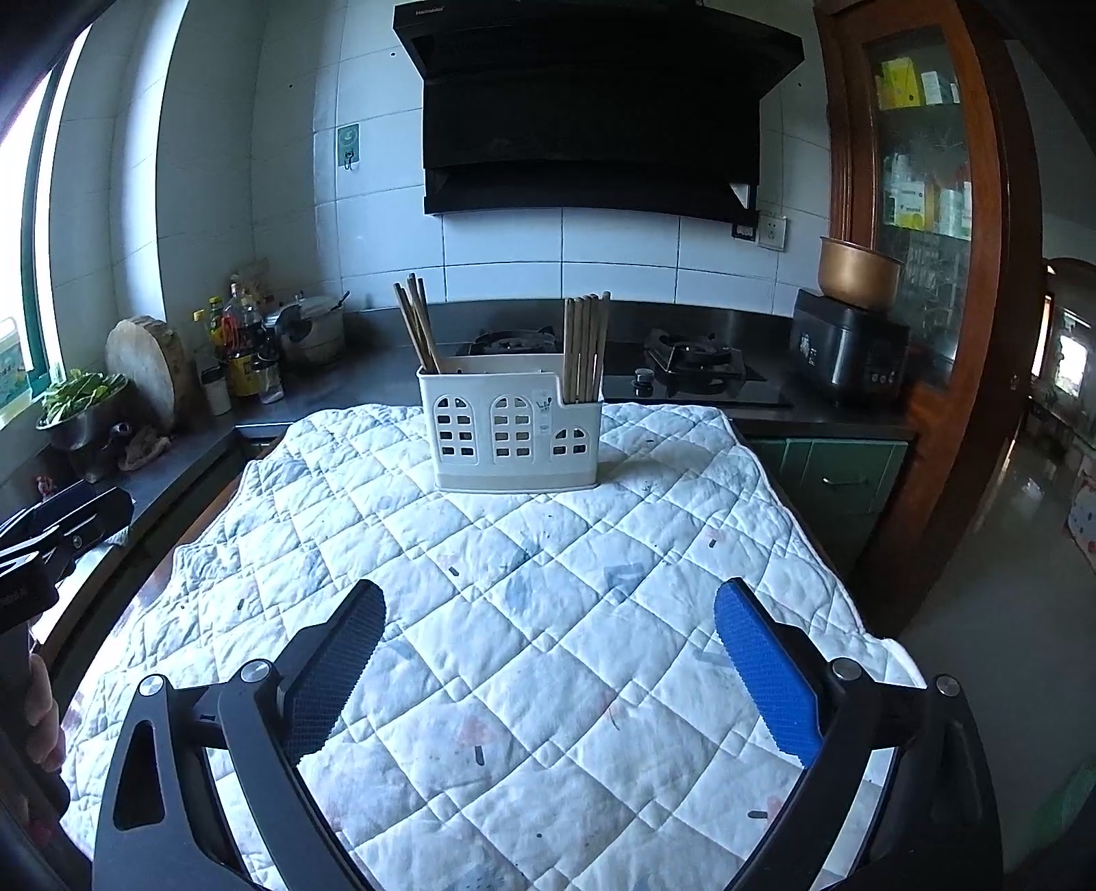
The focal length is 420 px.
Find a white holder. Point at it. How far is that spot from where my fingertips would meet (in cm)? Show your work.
Where the fingertips would meet: at (549, 583), depth ≈ 12.9 cm
White holder: at (504, 431), depth ≈ 44.6 cm
Ahead = object depth − fingertip depth = 44.6 − 12.9 = 31.7 cm
Right of the fingertips ≈ -4.5 cm
Down from the fingertips ≈ -7.4 cm
Distance = √(ahead² + right² + down²) = √(31.7² + (-4.5)² + (-7.4)²) = 32.9 cm
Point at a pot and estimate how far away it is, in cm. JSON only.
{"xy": [857, 276], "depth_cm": 68.1}
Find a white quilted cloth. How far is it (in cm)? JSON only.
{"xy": [549, 645], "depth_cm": 30.8}
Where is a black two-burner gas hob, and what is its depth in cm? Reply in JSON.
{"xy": [668, 366], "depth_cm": 89.9}
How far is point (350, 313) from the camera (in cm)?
110.5
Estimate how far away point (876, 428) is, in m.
0.729
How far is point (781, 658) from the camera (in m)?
0.073
